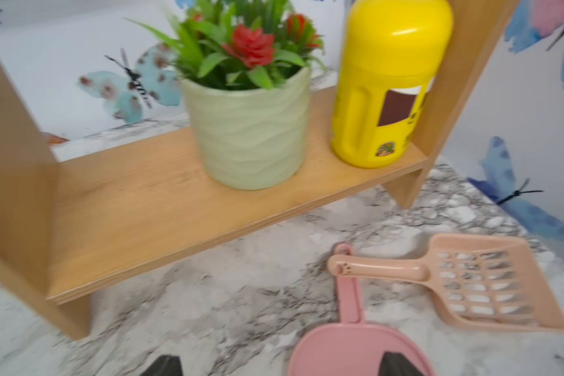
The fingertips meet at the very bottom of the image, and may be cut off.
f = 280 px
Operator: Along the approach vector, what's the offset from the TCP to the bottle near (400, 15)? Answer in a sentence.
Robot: The gripper's remaining advance to be level with the bottle is 15.9 cm.
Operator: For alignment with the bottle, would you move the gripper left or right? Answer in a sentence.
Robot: To line up with the bottle, the gripper must shift right.
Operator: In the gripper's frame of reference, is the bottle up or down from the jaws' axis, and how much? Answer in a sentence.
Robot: The vertical component of the bottle's offset from the gripper axis, in the wrist image, is 11.6 cm up.
